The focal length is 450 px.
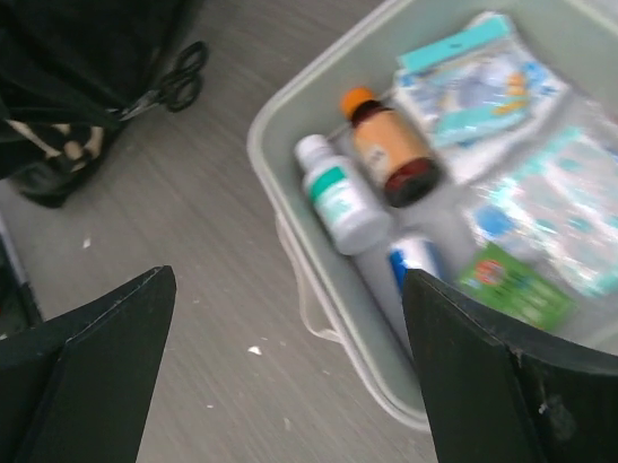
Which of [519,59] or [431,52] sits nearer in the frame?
[519,59]

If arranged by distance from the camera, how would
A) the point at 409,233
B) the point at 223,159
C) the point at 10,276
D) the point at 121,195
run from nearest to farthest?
the point at 409,233
the point at 223,159
the point at 121,195
the point at 10,276

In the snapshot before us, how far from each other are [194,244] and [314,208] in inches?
5.95

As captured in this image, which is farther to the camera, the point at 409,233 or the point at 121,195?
the point at 121,195

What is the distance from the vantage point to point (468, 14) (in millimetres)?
341

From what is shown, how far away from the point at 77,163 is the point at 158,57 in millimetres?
176

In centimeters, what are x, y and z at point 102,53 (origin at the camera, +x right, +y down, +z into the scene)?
(-23.1, -19.9, 48.2)

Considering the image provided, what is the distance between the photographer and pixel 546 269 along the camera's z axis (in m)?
0.282

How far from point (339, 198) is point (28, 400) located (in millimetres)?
268

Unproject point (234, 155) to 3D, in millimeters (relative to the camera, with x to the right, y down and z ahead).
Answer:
(-77, -79, 456)

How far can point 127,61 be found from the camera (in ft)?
1.668

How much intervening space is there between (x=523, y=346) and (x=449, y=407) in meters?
0.033

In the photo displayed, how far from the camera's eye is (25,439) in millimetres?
67

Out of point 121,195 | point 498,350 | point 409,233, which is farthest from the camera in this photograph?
point 121,195

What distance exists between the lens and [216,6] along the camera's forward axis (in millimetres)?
550

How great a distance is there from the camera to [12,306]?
53.5 centimetres

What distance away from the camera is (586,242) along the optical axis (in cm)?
27.0

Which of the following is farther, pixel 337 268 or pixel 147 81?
pixel 147 81

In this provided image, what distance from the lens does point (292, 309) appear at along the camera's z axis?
0.371 meters

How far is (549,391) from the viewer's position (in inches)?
2.62

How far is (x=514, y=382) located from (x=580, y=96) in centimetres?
29.0

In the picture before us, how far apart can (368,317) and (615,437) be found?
9.27 inches

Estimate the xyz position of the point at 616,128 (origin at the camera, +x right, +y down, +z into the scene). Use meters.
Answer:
(0.193, -0.065, 0.282)
